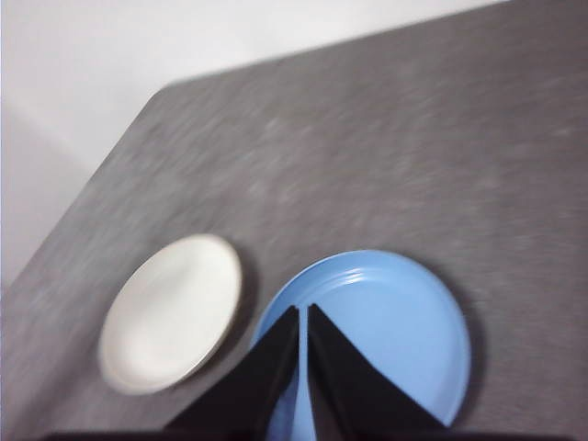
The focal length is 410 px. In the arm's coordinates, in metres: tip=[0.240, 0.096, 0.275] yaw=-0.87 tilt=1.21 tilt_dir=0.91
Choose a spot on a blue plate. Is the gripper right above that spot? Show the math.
Blue plate: pixel (386, 322)
Where the gripper would land: below the image
Offset right in the image ≈ -0.039 m
Offset up in the image ≈ 0.138 m
Image right, in the arm's axes = (cos(yaw), sin(yaw)) = (cos(-0.87), sin(-0.87)) = (0.645, -0.764)
Image up, in the arm's axes = (-sin(yaw), cos(yaw)) = (0.764, 0.645)
Move = offset right × image right + offset up × image up = -0.039 × (0.645, -0.764) + 0.138 × (0.764, 0.645) = (0.080, 0.119) m
Target = tip + move = (0.240, 0.096) + (0.080, 0.119) = (0.320, 0.215) m
Distance to move = √(0.080² + 0.119²) = 0.143 m
Lined up (within 0.02 m)? 0.143 ≥ 0.02, so no
